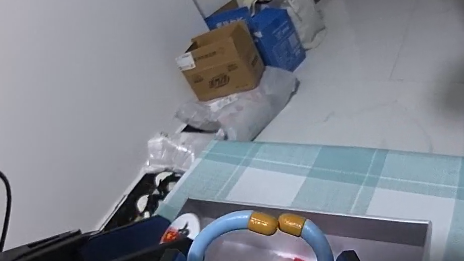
Prompt: Can I get the width of the box near (222, 61)? Reply in plain English.
Response: The true width of the box near (222, 61) is 29.1 cm.

